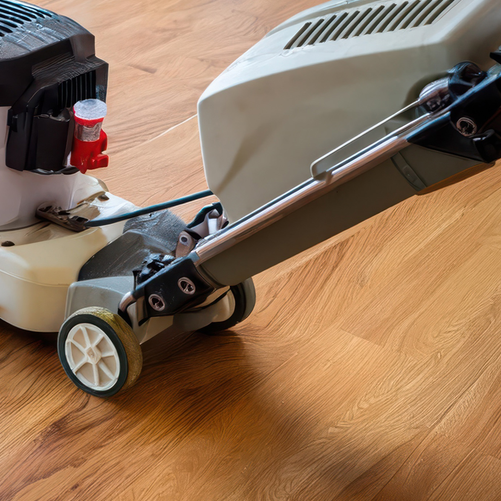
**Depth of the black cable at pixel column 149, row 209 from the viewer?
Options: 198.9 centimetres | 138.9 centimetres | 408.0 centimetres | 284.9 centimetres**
198.9 centimetres

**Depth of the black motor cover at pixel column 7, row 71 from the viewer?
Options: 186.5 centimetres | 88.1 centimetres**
186.5 centimetres

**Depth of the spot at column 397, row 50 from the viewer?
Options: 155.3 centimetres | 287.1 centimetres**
155.3 centimetres

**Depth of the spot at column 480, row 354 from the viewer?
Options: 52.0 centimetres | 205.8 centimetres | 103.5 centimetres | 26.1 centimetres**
205.8 centimetres

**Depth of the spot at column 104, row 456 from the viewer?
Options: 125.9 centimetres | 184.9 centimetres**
184.9 centimetres

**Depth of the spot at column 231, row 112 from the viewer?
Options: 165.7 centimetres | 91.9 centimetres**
165.7 centimetres

